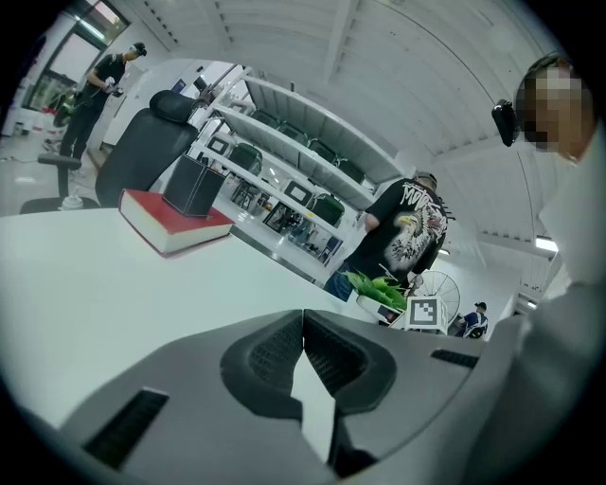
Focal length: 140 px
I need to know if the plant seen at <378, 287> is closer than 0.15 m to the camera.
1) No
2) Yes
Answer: 1
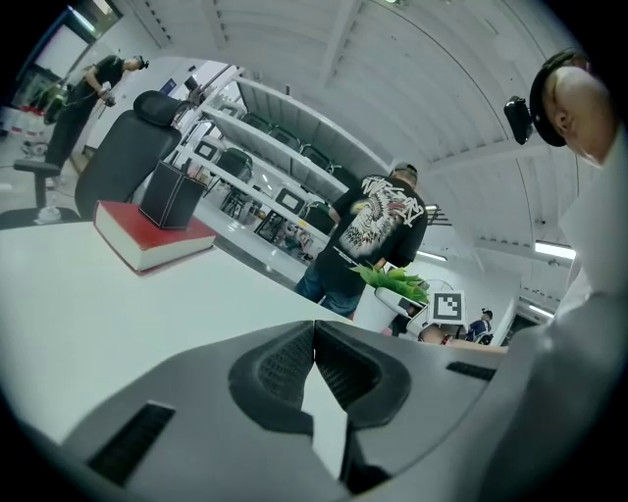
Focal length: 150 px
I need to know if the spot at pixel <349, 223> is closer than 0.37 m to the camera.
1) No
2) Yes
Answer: 1
